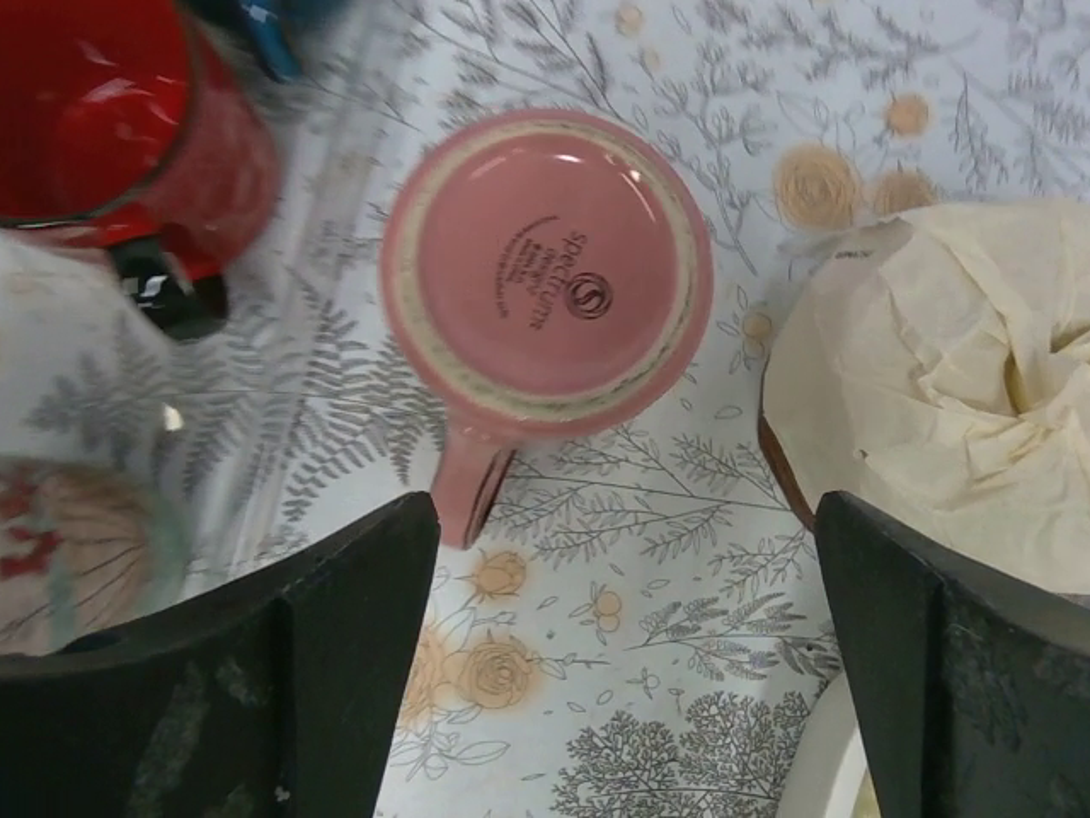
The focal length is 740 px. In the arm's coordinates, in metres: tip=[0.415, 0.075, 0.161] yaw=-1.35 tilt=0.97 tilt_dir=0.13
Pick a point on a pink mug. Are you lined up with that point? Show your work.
Pink mug: at (547, 273)
Spot straight below the gripper: (580, 494)
Gap right in the picture ≈ -0.016 m
Gap up in the picture ≈ 0.058 m
Picture right, in the arm's axes = (cos(yaw), sin(yaw)) = (cos(-1.35), sin(-1.35)) = (0.219, -0.976)
Picture up, in the arm's axes = (-sin(yaw), cos(yaw)) = (0.976, 0.219)
Move = gap right · picture right + gap up · picture up = -0.016 · (0.219, -0.976) + 0.058 · (0.976, 0.219) = (0.053, 0.028) m
New position = tip + move = (0.415, 0.075) + (0.053, 0.028) = (0.468, 0.103) m
Length of the move = √(0.053² + 0.028²) = 0.060 m
Lined up (within 0.02 m)? 0.060 ≥ 0.02, so no
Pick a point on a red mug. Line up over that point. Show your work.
Red mug: at (55, 104)
Spot straight below the gripper: (580, 494)
Gap right in the picture ≈ -0.184 m
Gap up in the picture ≈ 0.135 m
Picture right, in the arm's axes = (cos(yaw), sin(yaw)) = (cos(-1.35), sin(-1.35)) = (0.219, -0.976)
Picture up, in the arm's axes = (-sin(yaw), cos(yaw)) = (0.976, 0.219)
Move = gap right · picture right + gap up · picture up = -0.184 · (0.219, -0.976) + 0.135 · (0.976, 0.219) = (0.091, 0.209) m
New position = tip + move = (0.415, 0.075) + (0.091, 0.209) = (0.506, 0.284) m
Length of the move = √(0.091² + 0.209²) = 0.228 m
Already lined up (within 0.02 m)? 0.228 ≥ 0.02, so no
